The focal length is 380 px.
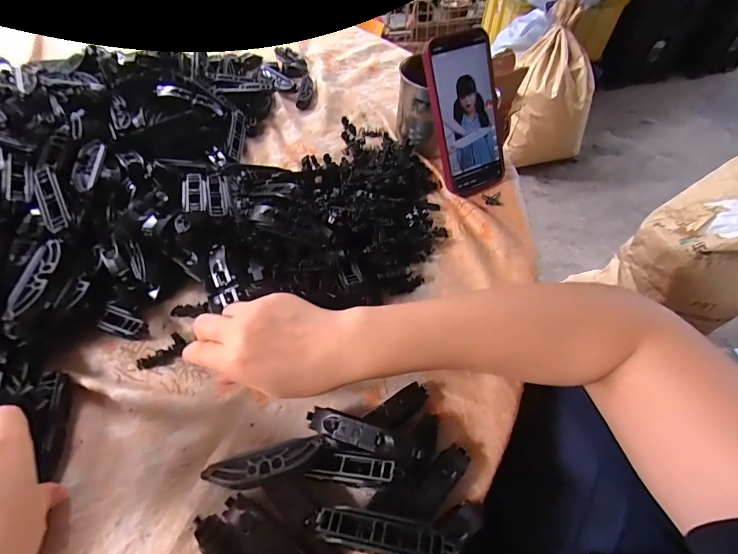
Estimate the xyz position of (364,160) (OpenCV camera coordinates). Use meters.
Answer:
(-0.005, -0.136, 0.443)

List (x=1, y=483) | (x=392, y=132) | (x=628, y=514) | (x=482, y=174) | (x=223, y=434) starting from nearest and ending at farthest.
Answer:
(x=1, y=483)
(x=223, y=434)
(x=628, y=514)
(x=482, y=174)
(x=392, y=132)

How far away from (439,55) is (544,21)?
1130 millimetres

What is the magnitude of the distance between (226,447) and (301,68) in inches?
20.95

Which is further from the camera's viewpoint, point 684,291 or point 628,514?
point 684,291

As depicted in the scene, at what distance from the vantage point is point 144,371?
30.5 cm

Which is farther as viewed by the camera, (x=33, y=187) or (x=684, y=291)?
(x=684, y=291)

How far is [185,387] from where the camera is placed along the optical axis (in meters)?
0.298

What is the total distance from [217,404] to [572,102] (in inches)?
50.45

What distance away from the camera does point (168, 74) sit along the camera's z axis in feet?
1.566

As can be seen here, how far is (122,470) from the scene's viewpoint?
0.262 m

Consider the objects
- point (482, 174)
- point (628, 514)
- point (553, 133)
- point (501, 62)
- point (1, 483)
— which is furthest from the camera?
point (553, 133)

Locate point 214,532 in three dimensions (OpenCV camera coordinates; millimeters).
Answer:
(-93, 155, 229)

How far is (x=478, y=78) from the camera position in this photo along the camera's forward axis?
0.391 m

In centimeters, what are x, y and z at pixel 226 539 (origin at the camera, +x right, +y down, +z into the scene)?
(-8.6, 15.8, 22.8)

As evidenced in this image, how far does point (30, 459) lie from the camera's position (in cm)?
20.4

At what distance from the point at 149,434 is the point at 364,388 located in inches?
6.37

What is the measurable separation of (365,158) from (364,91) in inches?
6.90

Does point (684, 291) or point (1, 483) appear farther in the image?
point (684, 291)

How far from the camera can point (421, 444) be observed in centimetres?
26.8

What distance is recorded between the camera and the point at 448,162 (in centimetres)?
40.9

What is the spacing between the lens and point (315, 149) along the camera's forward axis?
47.5 centimetres

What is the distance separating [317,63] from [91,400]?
0.532 metres
